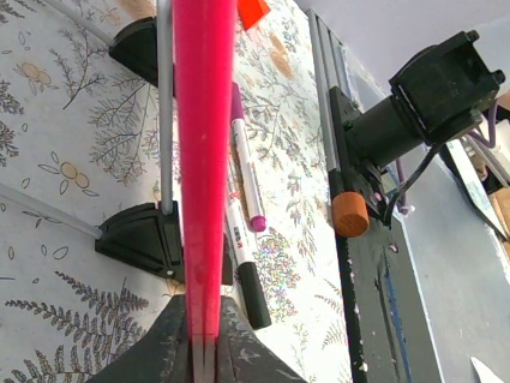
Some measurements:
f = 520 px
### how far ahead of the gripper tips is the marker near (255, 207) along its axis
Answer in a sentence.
The fingertips would draw level with the marker near (255, 207) after a forward move of 16.5 cm.

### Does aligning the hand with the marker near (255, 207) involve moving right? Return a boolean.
True

